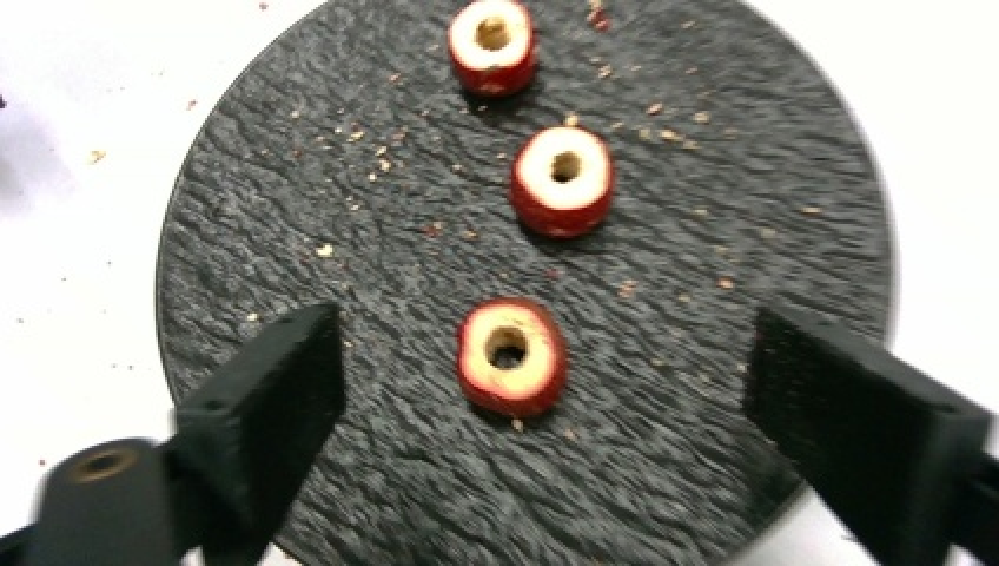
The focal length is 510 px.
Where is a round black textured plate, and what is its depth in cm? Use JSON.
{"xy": [293, 178], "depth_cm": 17.1}
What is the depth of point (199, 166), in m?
0.166
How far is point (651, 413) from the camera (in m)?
0.135
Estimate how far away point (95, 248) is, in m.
0.187
